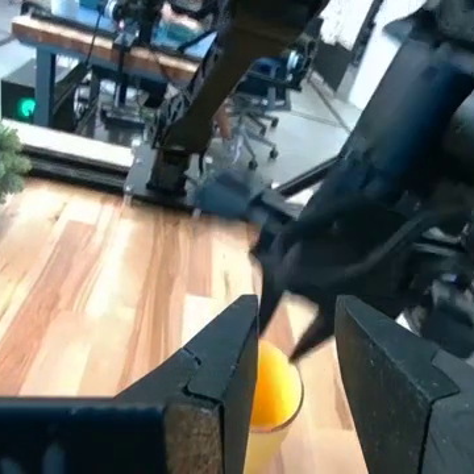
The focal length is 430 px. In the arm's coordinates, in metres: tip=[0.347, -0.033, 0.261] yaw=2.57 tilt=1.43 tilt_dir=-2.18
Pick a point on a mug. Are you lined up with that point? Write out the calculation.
Mug: pixel (267, 394)
Spot straight below the gripper: below the image
Gap right in the image ≈ 0.046 m
Gap up in the image ≈ 0.148 m
Image right, in the arm's axes = (cos(yaw), sin(yaw)) = (cos(2.57), sin(2.57)) = (-0.841, 0.541)
Image up, in the arm's axes = (-sin(yaw), cos(yaw)) = (-0.541, -0.841)
Move = gap right · image right + gap up · image up = 0.046 · (-0.841, 0.541) + 0.148 · (-0.541, -0.841) = (-0.119, -0.100) m
Target = tip + move = (0.347, -0.033) + (-0.119, -0.100) = (0.228, -0.133) m
Length of the move = √((-0.119)² + (-0.100)²) = 0.155 m
Lined up (within 0.02 m)? 0.155 ≥ 0.02, so no
